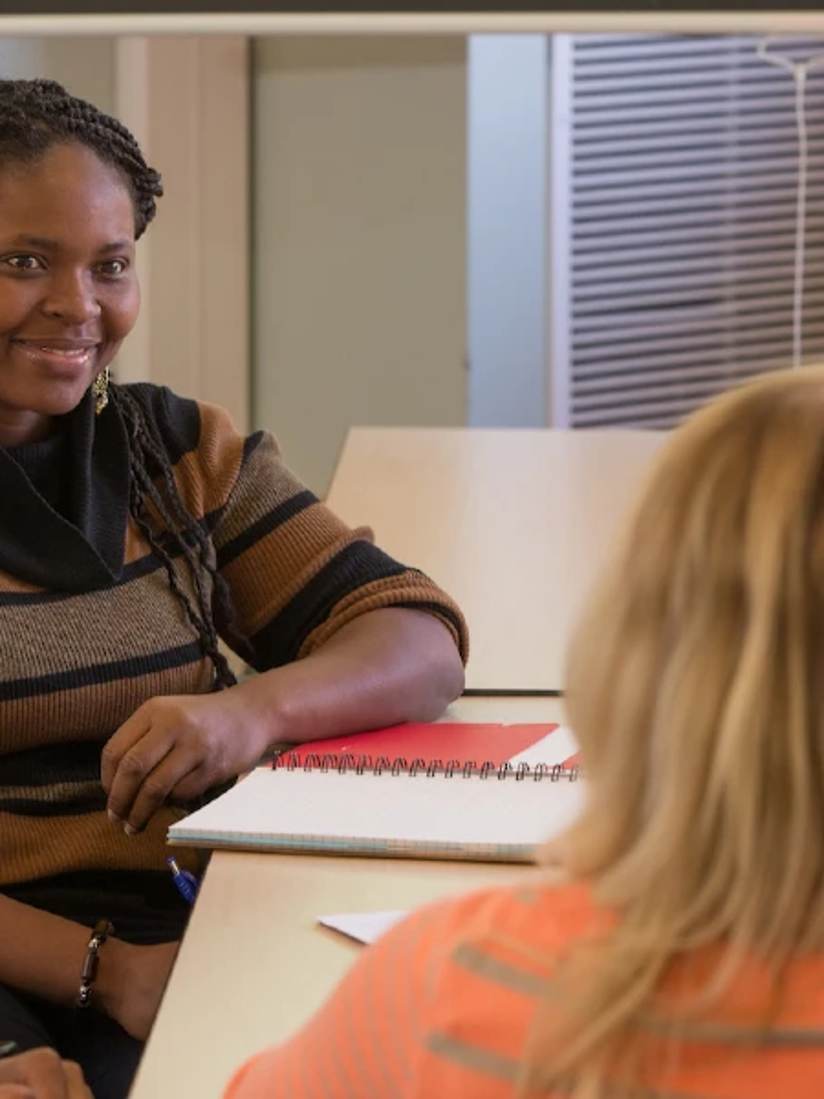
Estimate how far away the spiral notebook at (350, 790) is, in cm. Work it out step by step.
Edges: (173, 824), (568, 821)
Actual span: about 22.6 cm
Apparent span = sqrt((568 - 173)^2 + (824 - 821)^2) = 395 px
Focal length: about 4110 px
Distance = focal length * actual span / apparent span = 4110 * 22.6 / 395 = 235.2 cm
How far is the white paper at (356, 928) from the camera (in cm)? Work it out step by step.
Edges: (317, 921), (405, 915)
Actual span: about 4.7 cm
Apparent span = sqrt((405 - 317)^2 + (921 - 915)^2) = 88 px
Distance = focal length * actual span / apparent span = 4110 * 4.7 / 88 = 219.5 cm
